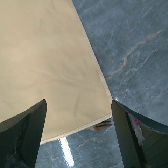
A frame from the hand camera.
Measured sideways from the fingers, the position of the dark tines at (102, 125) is 5.0 centimetres to the right.
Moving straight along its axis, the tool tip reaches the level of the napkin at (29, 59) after 18.5 centimetres.
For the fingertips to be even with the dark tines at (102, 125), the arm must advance 4.6 centimetres.
